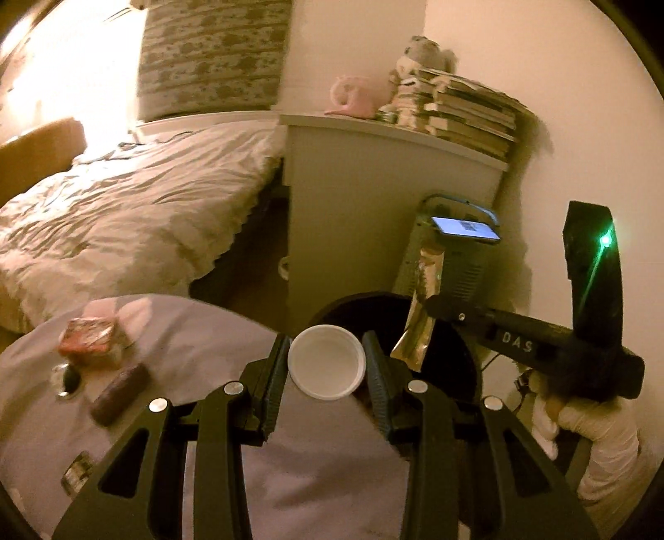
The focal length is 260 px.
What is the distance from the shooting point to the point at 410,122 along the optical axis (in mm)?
670

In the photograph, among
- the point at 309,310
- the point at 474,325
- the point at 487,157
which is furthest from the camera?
the point at 309,310

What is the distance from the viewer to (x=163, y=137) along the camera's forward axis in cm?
148.3

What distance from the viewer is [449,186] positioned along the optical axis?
0.579 m

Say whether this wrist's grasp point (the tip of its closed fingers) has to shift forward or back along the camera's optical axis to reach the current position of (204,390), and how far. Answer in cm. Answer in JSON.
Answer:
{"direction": "forward", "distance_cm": 6.8}

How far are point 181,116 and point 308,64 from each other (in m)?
1.013

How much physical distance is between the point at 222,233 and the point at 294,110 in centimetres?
118.8

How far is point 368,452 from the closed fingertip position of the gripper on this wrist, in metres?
0.123

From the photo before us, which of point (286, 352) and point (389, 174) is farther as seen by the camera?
point (389, 174)

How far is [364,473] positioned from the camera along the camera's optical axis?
0.521ft

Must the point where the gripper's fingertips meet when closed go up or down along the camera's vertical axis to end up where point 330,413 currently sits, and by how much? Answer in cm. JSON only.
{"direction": "down", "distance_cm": 8.4}

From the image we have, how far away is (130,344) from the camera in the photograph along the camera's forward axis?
0.220 metres

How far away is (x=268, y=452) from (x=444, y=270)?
0.509 m

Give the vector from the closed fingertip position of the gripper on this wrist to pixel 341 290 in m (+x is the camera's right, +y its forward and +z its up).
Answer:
(0.046, 0.671, -0.006)

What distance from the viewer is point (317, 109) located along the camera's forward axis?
143.6 centimetres

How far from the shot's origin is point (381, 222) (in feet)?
2.136

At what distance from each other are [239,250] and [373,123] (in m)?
0.715

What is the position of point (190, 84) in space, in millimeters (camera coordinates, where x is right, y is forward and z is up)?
(-998, 1265, 1417)

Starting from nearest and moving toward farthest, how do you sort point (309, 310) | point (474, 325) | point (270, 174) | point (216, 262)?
point (474, 325)
point (216, 262)
point (309, 310)
point (270, 174)

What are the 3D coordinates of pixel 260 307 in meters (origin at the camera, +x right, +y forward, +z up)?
(-0.273, 1.028, -0.122)

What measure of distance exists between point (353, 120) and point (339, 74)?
1234 mm

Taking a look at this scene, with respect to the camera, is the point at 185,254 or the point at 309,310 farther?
the point at 309,310

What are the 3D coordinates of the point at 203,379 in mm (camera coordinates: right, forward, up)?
(-115, 206, -95)

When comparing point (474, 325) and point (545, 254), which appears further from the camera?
point (545, 254)

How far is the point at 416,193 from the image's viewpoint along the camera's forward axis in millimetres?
595

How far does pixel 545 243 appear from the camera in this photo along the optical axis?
17.06 inches

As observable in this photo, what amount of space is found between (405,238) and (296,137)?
0.387 meters
